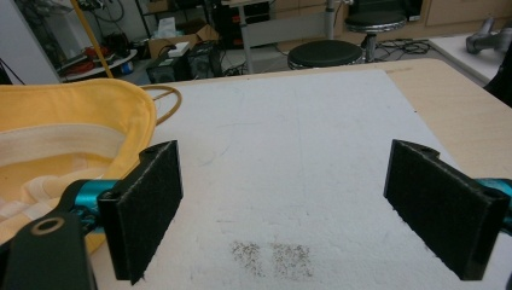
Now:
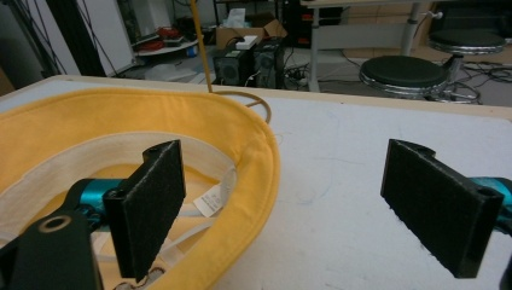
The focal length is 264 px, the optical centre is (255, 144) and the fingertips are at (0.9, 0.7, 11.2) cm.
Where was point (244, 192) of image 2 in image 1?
[124, 152]
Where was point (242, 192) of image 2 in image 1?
[122, 153]
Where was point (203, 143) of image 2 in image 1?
[97, 126]
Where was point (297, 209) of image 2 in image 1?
[198, 170]
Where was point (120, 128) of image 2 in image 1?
[3, 127]
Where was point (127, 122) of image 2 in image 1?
[11, 120]
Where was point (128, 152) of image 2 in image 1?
[19, 150]
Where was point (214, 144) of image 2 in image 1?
[106, 124]
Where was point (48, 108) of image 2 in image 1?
out of view
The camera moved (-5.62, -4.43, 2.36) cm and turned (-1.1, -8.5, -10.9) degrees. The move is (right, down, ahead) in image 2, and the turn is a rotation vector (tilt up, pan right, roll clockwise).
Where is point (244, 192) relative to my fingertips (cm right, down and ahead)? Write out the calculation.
In image 1: (124, 152)
Lens distortion: small
With the camera's turn undone = (124, 152) rotated by (1.1, 8.5, 10.9) degrees = (171, 127)
Parallax in x = 171 − 244 = -73 px
Pixels from centre = 171 − 255 = -84 px
Depth = (focal length × move right − pixels from centre × move ahead) ÷ parallax = (264 × (-5.62) − (-84) × 2.36) ÷ (-73) = (-1483.68 − (-198.24)) ÷ (-73) = -1285.44 ÷ (-73) = 17.6 cm
Right of the camera = (x − centre x) × depth ÷ focal length = (244 − 255) × 17.6 ÷ 264 = -0.7 cm
Down from the camera = (y − centre y) × depth ÷ focal length = (192 − 144) × 17.6 ÷ 264 = 3.2 cm
Offset = (right, down, depth) − fingertips = (-0.7, 3.2, 17.6) − (0.9, 0.7, 11.2) = (-1.6, 2.5, 6.4) cm
Would the fingertips close on that exact spot? no
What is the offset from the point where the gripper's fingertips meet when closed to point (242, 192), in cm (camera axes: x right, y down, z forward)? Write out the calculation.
In image 1: (122, 153)
Lens distortion: small
With the camera's turn undone = (122, 153) rotated by (1.1, 8.5, 10.9) degrees = (169, 127)
Parallax in x = 169 − 242 = -73 px
Pixels from centre = 169 − 255 = -86 px
Depth = (focal length × move right − pixels from centre × move ahead) ÷ parallax = (264 × (-5.62) − (-86) × 2.36) ÷ (-73) = (-1483.68 − (-202.96)) ÷ (-73) = -1280.72 ÷ (-73) = 17.5 cm
Right of the camera = (x − centre x) × depth ÷ focal length = (242 − 255) × 17.5 ÷ 264 = -0.9 cm
Down from the camera = (y − centre y) × depth ÷ focal length = (192 − 144) × 17.5 ÷ 264 = 3.2 cm
Offset = (right, down, depth) − fingertips = (-0.9, 3.2, 17.5) − (0.9, 0.7, 11.2) = (-1.8, 2.5, 6.3) cm
Would the fingertips close on that exact spot? no
